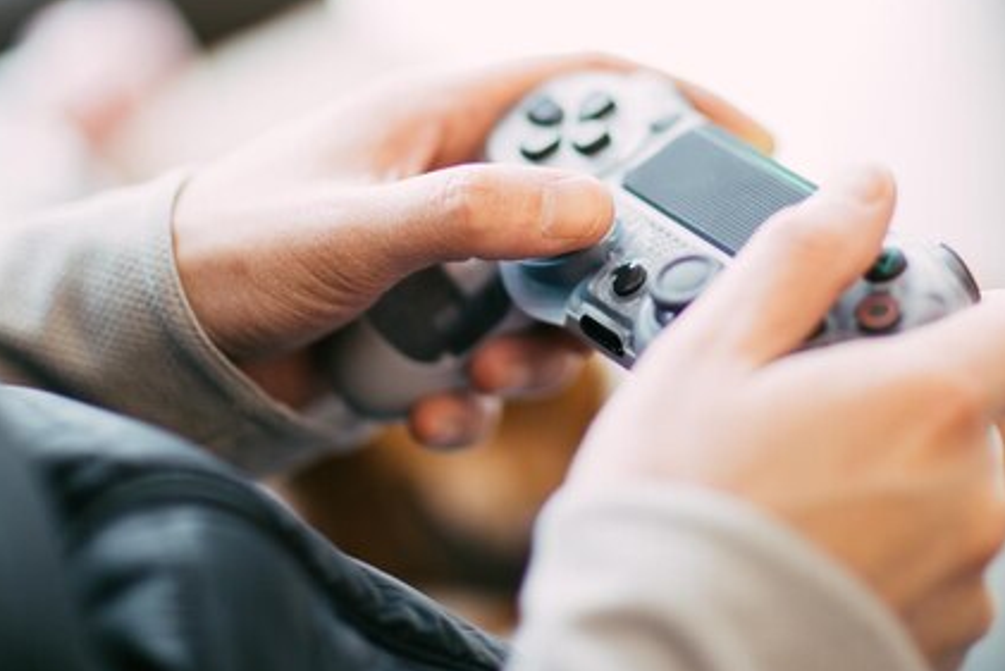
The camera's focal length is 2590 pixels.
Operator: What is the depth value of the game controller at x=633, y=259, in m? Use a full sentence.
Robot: The z-distance from the camera to the game controller at x=633, y=259 is 0.557 m.
